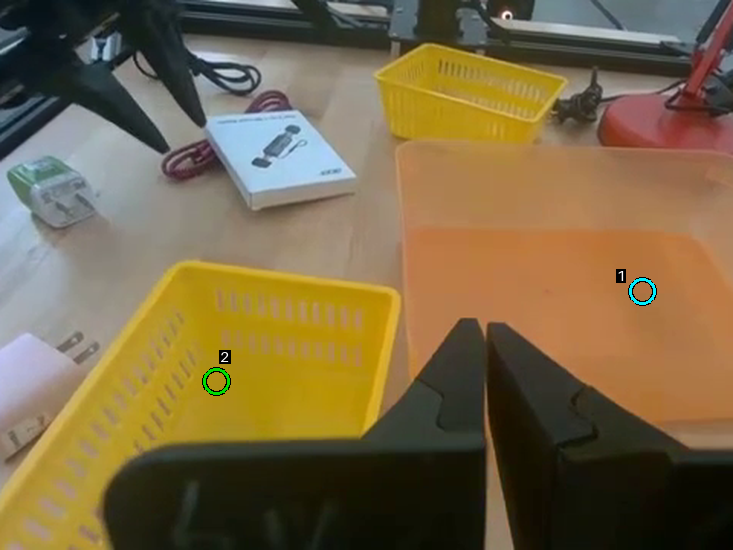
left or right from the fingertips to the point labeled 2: Left
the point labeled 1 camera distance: 347 mm
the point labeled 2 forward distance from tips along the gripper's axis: 124 mm
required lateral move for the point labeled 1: Right
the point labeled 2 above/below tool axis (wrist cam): Down by 86 mm
